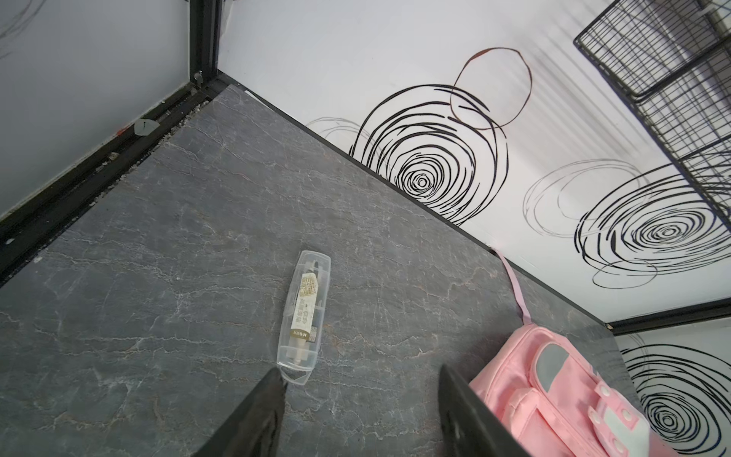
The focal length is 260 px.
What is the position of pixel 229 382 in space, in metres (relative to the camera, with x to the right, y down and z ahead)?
(-0.126, 0.132, 0.241)

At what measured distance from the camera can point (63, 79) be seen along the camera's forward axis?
0.242 metres

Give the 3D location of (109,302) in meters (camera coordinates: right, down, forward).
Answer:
(-0.223, 0.057, 0.224)

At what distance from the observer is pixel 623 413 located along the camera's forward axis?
36.4 cm

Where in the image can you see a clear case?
(305, 316)

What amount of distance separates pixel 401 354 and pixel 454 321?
0.130 meters

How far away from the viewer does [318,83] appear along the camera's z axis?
1.452ft

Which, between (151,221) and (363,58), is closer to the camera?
(151,221)

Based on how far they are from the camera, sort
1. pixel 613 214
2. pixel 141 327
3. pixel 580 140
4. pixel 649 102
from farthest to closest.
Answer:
pixel 613 214 > pixel 580 140 > pixel 649 102 > pixel 141 327

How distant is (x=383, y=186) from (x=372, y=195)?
0.044 m

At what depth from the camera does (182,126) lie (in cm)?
33.6

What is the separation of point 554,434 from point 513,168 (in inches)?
15.52

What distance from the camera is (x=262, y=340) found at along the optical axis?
0.889 ft

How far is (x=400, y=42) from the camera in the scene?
0.384 metres

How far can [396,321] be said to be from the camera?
36.9cm

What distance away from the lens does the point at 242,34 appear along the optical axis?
409mm

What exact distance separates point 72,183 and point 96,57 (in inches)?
4.93

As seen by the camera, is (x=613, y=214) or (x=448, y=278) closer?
(x=448, y=278)
